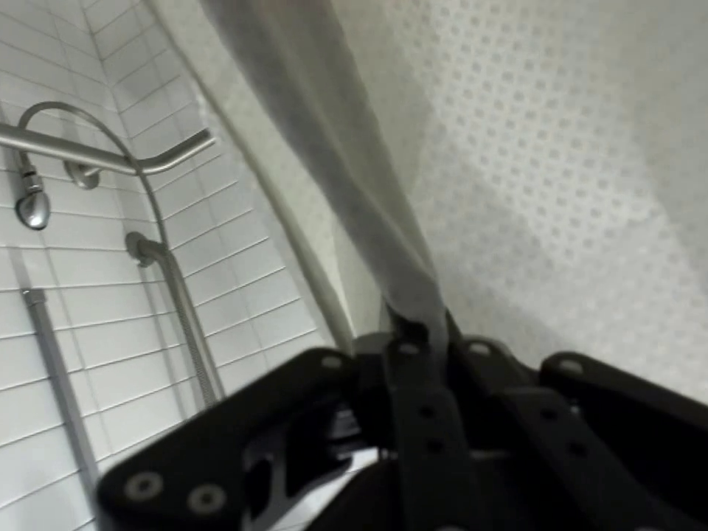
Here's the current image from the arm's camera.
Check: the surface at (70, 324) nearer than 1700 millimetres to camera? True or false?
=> true
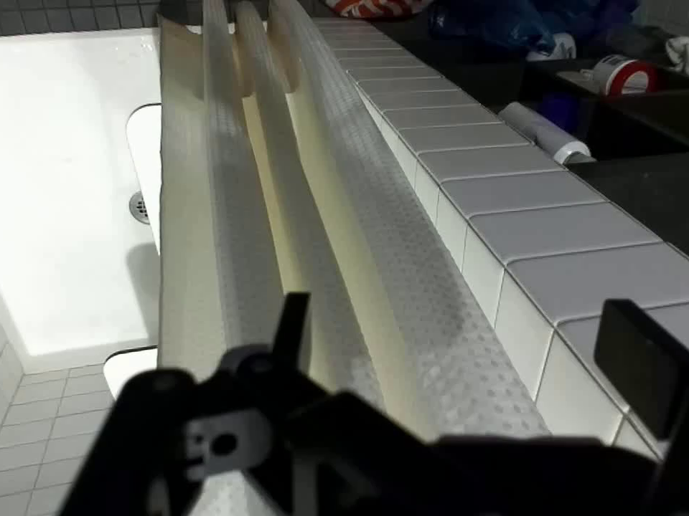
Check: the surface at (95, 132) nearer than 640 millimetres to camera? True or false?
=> false
